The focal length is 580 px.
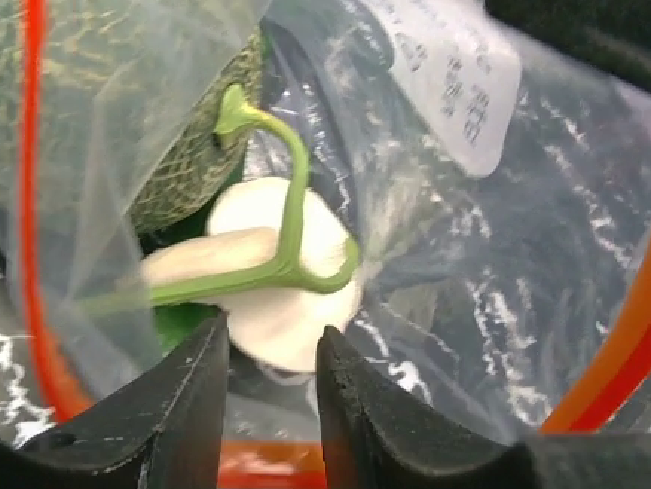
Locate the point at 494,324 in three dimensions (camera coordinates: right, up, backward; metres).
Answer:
(0.100, -0.048, -0.354)

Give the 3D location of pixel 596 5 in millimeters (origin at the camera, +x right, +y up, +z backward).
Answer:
(33, 29, -74)

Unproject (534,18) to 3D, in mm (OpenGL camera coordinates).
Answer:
(27, 29, -78)

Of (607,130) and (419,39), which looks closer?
(419,39)

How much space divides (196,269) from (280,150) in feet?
0.407

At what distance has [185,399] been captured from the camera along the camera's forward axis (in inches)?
3.65

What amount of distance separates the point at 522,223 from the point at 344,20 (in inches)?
6.90

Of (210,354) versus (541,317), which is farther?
(541,317)

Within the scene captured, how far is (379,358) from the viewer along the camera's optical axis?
307 mm

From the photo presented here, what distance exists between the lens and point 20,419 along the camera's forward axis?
0.712ft

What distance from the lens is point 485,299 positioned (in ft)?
1.172

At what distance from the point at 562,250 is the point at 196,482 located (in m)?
0.358

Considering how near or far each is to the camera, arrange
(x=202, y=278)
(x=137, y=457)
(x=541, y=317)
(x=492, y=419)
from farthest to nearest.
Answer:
(x=541, y=317) → (x=492, y=419) → (x=202, y=278) → (x=137, y=457)

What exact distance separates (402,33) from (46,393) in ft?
1.016

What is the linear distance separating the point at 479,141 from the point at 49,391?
0.995 ft

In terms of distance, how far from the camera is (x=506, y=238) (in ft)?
1.256

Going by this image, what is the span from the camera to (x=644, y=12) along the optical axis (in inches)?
2.84

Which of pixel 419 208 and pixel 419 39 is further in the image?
pixel 419 39

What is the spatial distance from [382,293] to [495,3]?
249 millimetres

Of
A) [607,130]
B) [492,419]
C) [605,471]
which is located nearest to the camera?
[605,471]

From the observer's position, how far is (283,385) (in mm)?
276

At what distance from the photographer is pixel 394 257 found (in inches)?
13.16

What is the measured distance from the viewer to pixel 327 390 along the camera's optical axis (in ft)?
0.378
